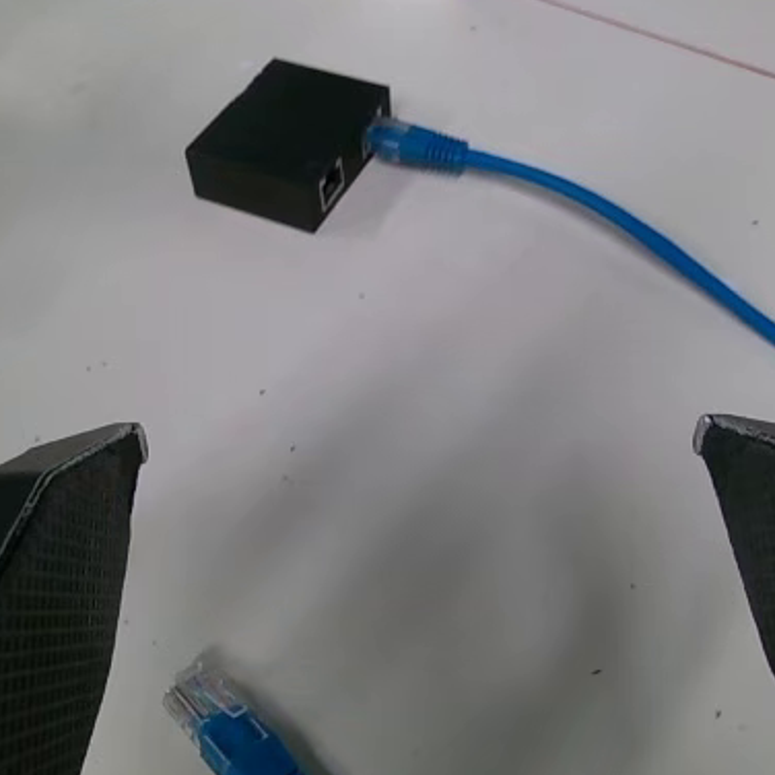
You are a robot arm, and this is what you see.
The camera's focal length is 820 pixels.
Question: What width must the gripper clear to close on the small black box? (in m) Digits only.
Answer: 0.046

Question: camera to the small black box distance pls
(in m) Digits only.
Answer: 0.236

